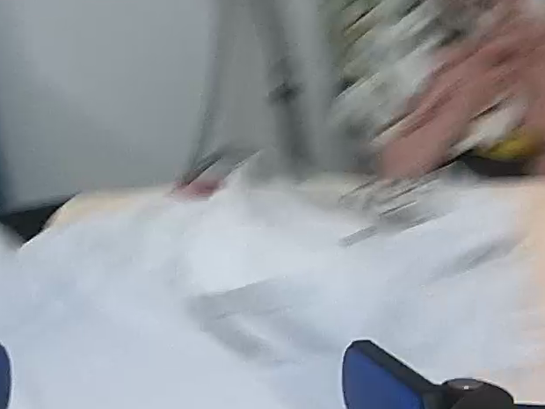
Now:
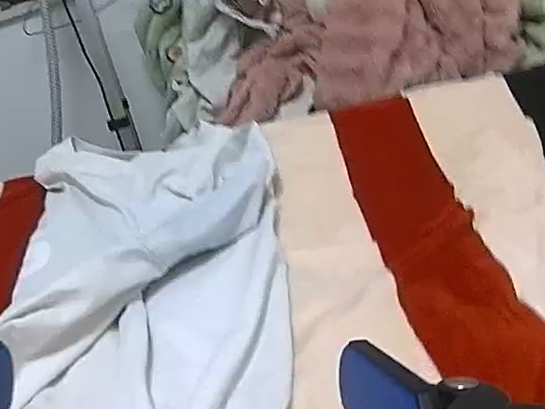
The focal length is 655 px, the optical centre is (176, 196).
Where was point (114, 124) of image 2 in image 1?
[276, 94]
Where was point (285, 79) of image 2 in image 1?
[485, 92]
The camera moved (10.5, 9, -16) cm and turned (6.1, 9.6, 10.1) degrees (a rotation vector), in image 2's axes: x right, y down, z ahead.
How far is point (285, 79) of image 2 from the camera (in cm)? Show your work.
In image 1: (485, 92)
Lens distortion: too large to triangulate
Depth by eye ≈ 129.3 cm
